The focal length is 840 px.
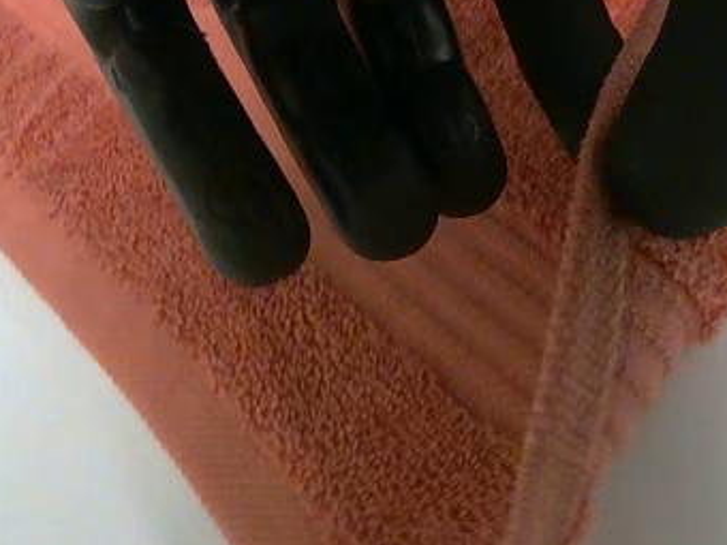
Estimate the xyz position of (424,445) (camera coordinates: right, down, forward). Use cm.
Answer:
(1.2, 3.3, 16.0)

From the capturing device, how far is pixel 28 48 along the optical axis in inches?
9.59

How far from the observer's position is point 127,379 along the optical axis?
19.1 centimetres

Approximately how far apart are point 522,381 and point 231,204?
0.067 m

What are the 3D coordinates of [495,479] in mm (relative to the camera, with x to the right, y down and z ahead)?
(24, 38, 153)

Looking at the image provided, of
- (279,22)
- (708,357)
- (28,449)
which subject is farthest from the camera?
(28,449)

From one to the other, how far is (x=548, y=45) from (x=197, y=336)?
0.097 meters

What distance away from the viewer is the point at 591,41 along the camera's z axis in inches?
5.48

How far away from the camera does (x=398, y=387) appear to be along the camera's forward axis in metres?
0.167

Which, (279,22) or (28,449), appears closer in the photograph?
(279,22)

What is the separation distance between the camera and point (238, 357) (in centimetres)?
18.1

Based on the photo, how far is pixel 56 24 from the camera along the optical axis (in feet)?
0.803

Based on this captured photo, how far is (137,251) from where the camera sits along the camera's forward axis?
20.3cm

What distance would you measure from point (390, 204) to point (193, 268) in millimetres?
78

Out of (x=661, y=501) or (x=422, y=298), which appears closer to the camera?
(x=661, y=501)

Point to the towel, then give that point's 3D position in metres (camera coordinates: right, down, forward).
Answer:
(413, 392), at (0.010, 0.023, 0.165)

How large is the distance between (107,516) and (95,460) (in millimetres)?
13

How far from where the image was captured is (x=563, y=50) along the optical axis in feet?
0.460
